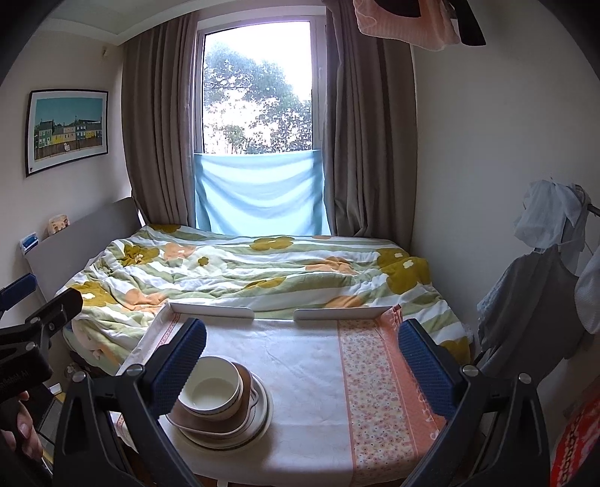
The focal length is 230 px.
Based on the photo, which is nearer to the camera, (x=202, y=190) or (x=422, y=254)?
(x=422, y=254)

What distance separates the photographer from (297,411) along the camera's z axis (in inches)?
14.14

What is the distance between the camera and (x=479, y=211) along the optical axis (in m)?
0.780

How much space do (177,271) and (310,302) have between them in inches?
30.43

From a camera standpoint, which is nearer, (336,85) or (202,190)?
(336,85)

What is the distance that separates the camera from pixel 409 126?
1.237 meters

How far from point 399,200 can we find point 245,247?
3.481ft

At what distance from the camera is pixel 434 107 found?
38.71 inches

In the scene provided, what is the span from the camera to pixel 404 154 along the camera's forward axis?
1.312 m

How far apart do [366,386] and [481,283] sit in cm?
76.8

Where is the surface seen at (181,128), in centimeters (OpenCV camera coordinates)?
(-85.1, -90.9, 130.6)

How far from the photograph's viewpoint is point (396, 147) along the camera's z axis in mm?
1295

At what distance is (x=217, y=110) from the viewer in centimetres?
143.9

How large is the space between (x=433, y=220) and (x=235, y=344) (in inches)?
49.15

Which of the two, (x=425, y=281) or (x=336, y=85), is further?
(x=336, y=85)

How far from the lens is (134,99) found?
1095mm

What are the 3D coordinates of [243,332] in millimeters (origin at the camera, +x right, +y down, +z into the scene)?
(-146, 197, 554)

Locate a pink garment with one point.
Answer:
[405, 26]
